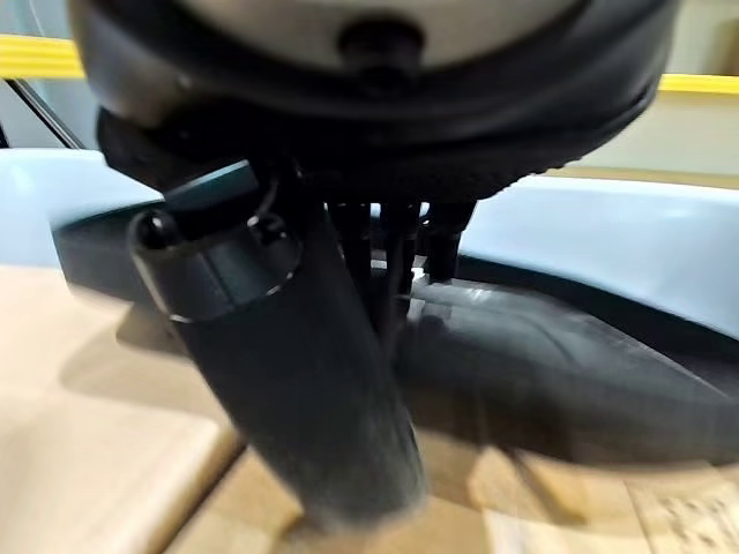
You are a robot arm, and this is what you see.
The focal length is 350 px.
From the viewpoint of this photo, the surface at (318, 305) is 6.1 centimetres away.
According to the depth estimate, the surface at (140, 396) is 14.0 centimetres from the camera.
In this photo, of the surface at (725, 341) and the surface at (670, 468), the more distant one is the surface at (725, 341).
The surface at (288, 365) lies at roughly 6.4 centimetres from the camera.
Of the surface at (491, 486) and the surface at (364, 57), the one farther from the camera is the surface at (491, 486).
